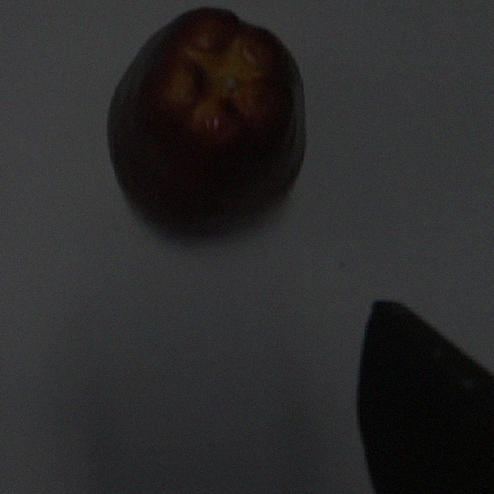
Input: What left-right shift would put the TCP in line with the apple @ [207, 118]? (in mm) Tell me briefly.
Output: Around 10 millimeters to the right.
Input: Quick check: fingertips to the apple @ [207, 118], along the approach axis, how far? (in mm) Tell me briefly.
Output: 107 millimeters forward.
